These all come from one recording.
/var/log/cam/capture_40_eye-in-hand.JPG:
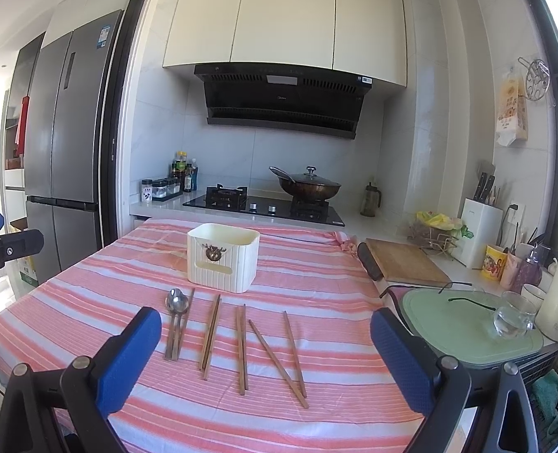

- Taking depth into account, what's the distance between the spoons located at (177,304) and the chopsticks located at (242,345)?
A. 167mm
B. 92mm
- A. 167mm
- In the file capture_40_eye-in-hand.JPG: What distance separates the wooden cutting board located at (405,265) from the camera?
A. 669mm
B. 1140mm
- A. 669mm
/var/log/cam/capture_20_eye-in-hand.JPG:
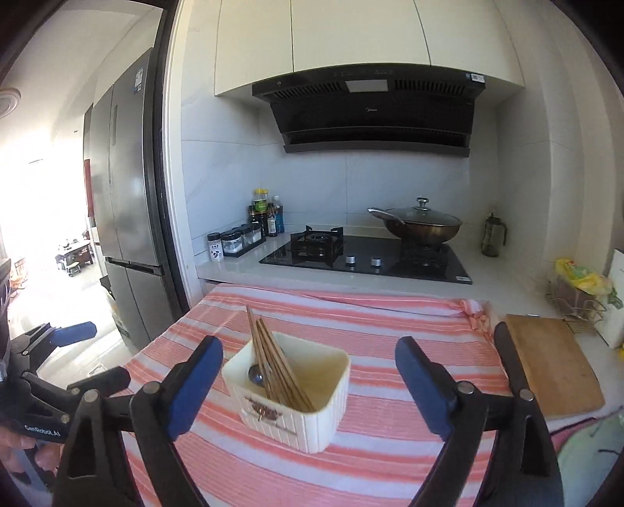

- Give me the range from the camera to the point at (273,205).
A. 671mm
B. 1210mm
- B. 1210mm
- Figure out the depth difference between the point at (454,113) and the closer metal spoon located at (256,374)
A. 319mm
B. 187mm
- A. 319mm
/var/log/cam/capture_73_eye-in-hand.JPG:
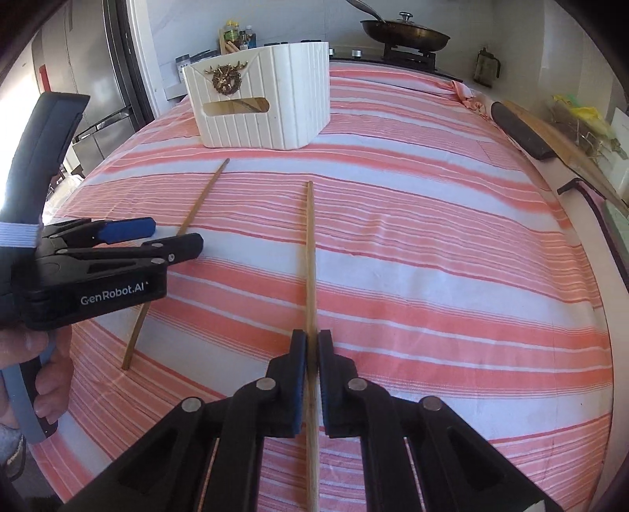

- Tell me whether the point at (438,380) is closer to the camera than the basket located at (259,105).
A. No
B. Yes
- B. Yes
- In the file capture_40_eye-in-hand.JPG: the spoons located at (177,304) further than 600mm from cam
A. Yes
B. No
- B. No
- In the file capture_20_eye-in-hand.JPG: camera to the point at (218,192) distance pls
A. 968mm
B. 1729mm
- A. 968mm
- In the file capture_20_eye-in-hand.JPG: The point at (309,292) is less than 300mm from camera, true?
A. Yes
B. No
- B. No
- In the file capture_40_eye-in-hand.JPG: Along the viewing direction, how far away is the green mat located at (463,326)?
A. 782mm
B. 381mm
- B. 381mm
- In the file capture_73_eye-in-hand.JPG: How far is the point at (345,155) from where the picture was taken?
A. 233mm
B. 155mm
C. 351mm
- A. 233mm
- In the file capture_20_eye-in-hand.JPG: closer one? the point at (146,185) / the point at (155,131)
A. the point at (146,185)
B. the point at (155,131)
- B. the point at (155,131)
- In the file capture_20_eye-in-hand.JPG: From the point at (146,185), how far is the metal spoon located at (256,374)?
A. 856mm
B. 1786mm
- A. 856mm
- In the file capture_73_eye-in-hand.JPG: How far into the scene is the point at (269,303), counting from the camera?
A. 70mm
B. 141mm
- B. 141mm
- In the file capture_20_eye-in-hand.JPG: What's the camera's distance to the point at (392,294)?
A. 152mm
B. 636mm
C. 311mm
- B. 636mm
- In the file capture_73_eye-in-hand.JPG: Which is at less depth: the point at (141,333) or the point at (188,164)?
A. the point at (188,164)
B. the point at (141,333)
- B. the point at (141,333)
